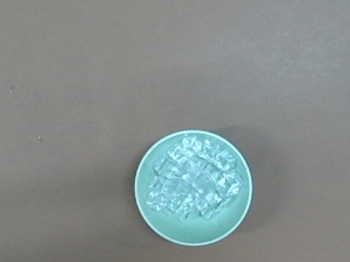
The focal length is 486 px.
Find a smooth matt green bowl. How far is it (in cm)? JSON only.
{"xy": [151, 212], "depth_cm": 56.5}
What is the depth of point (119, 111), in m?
0.59
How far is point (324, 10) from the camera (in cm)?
57.3
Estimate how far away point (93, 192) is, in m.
0.61
